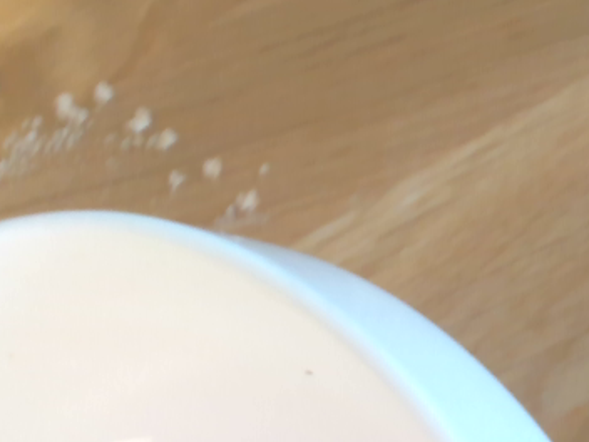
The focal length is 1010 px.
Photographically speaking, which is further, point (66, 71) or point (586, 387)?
point (66, 71)

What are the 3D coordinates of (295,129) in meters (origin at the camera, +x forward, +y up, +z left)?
(0.199, 0.018, 0.000)

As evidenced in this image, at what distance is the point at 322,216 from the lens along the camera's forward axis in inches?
7.65

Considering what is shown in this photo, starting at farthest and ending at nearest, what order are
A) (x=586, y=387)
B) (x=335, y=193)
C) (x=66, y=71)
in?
(x=66, y=71) > (x=335, y=193) > (x=586, y=387)

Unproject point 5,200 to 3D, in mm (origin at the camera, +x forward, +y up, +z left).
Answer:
(221, 5, 62)

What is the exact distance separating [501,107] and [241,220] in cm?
5.5

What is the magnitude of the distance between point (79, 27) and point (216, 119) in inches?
1.58

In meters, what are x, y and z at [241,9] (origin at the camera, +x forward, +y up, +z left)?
(0.207, 0.043, 0.011)

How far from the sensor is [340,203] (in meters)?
0.193

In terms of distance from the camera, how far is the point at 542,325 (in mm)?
177

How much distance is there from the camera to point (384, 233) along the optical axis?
189 mm

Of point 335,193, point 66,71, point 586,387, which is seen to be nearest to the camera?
point 586,387

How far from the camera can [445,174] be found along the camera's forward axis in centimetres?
18.7

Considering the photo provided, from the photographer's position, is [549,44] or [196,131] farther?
[196,131]

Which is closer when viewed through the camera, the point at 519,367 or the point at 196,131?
the point at 519,367

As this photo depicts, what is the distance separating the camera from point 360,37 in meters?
0.196

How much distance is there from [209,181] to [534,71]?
0.220 feet

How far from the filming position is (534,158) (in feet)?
0.594

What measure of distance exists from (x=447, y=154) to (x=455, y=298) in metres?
0.027

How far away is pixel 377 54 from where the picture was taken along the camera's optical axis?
195mm

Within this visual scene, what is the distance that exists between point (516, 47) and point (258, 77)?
51 mm

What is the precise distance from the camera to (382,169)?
0.627 feet
